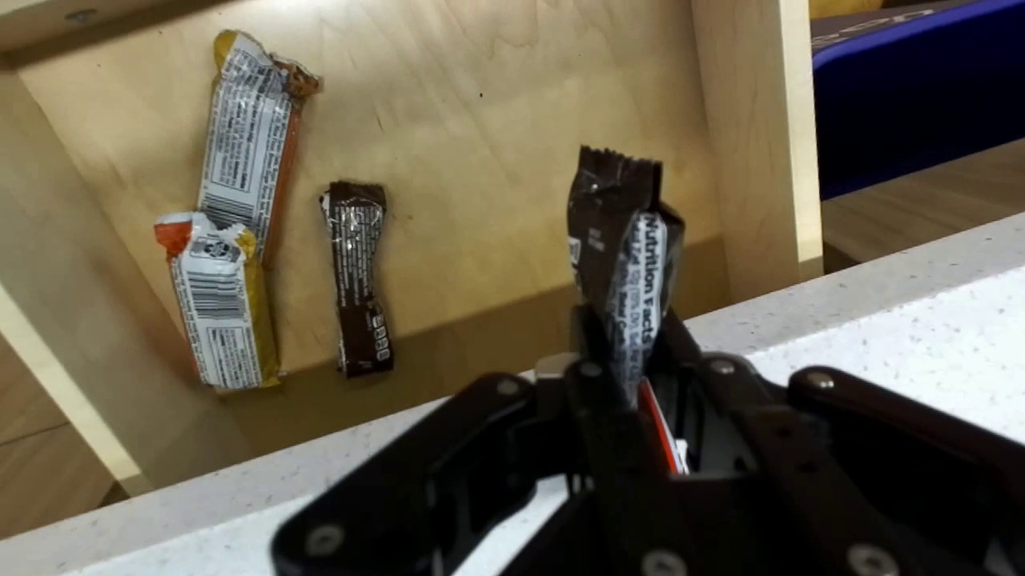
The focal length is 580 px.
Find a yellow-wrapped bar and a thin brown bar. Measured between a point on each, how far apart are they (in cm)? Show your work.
Yellow-wrapped bar: at (226, 320), depth ~ 31.2 cm
Thin brown bar: at (359, 281), depth ~ 32.7 cm
Gap in the image plane ~ 7.1 cm
Depth gap = 32.7 - 31.2 = 1.5 cm
Distance = sqrt(gap in the image plane**2 + depth gap**2) = sqrt(7.1**2 + 1.5**2) = 7.3 cm
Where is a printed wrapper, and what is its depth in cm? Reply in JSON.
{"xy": [616, 228], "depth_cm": 13.7}
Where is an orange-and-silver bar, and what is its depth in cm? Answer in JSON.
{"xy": [247, 148], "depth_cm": 29.5}
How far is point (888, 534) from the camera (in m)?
0.073
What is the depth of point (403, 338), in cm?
37.8
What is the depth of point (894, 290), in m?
0.240
